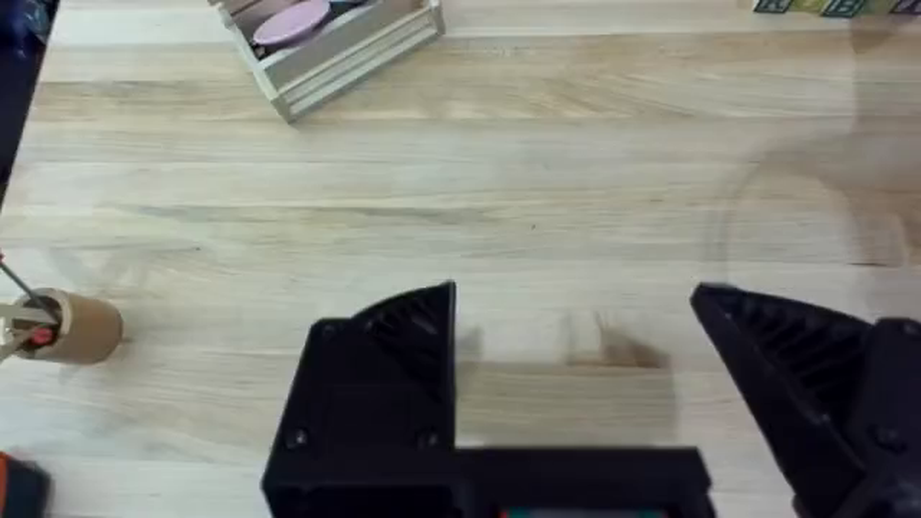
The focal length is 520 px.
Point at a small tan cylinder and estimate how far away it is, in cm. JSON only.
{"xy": [88, 340], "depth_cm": 44.8}
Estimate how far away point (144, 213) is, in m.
0.512
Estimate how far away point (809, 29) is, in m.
0.501
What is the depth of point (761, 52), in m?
0.498
